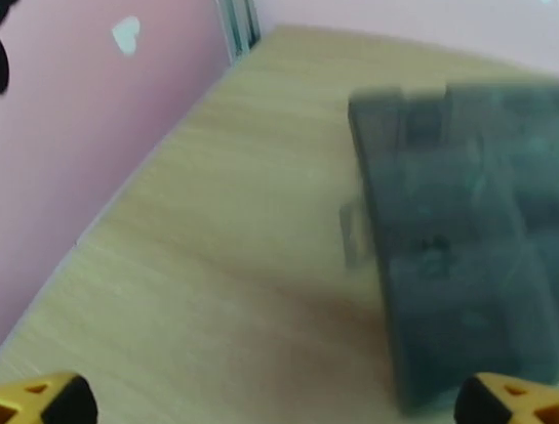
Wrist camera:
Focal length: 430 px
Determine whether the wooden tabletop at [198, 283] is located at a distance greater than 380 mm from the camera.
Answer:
no
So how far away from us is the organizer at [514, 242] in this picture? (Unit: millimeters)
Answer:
187 mm
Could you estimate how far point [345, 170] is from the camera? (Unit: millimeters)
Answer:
312 mm
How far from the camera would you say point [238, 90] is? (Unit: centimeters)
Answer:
39.6 cm
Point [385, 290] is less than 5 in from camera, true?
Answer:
no
